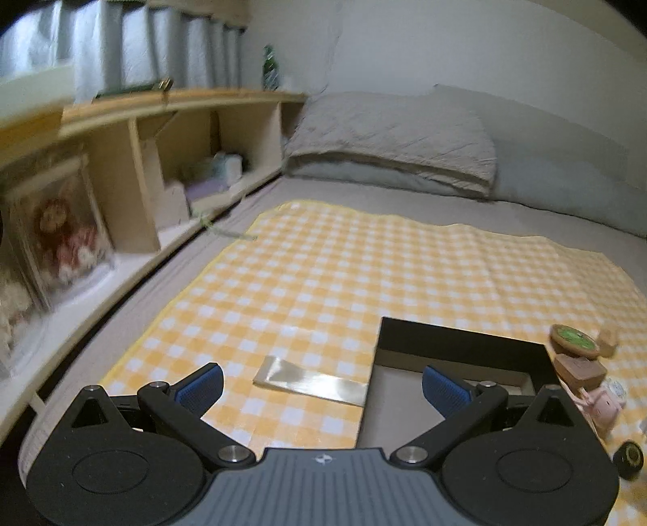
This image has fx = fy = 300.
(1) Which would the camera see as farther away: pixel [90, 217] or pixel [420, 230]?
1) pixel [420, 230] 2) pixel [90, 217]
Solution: 1
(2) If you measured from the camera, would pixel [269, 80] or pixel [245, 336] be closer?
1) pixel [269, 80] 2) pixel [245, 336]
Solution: 2
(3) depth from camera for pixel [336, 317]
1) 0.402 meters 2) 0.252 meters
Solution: 1
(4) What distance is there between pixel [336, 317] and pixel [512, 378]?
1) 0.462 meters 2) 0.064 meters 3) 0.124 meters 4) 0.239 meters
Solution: 4
